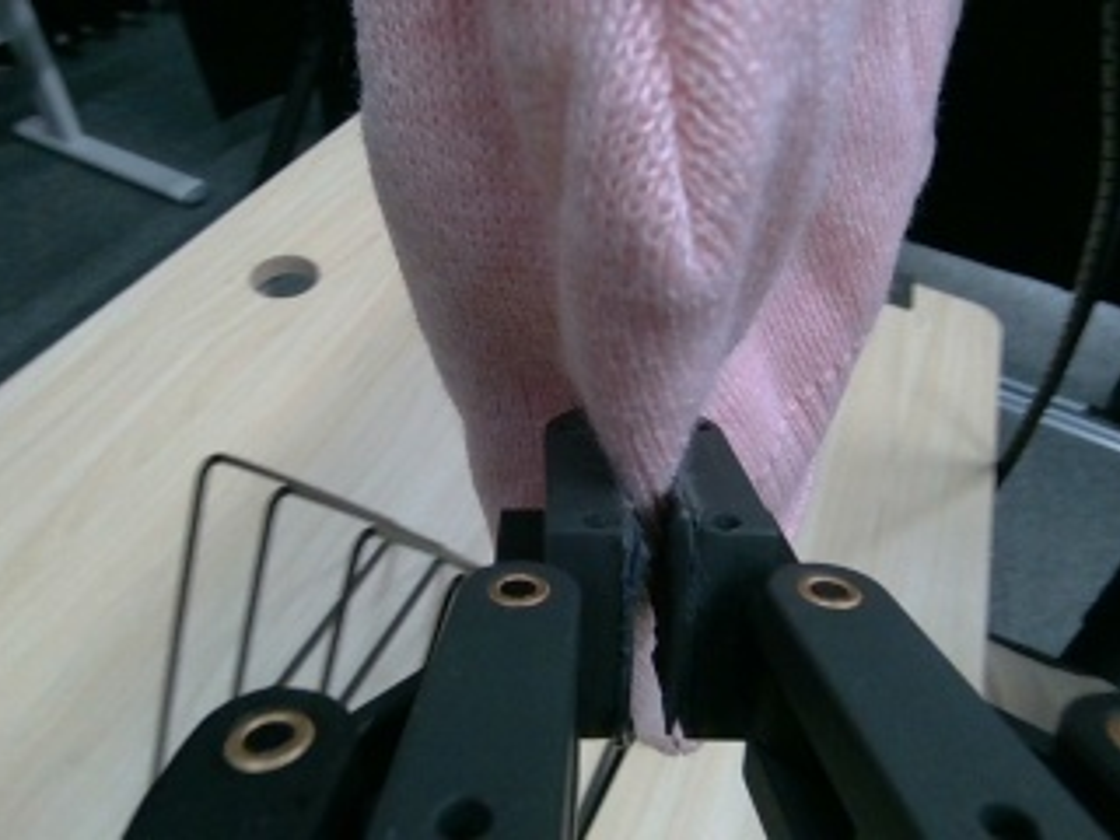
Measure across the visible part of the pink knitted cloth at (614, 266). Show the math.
Physical size: about 7.9 cm
Edges: (404, 266), (890, 266)
Size in pixels = 890 - 404 = 486 px
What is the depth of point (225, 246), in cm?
57.7
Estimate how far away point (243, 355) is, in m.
0.51
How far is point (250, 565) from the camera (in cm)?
41.3
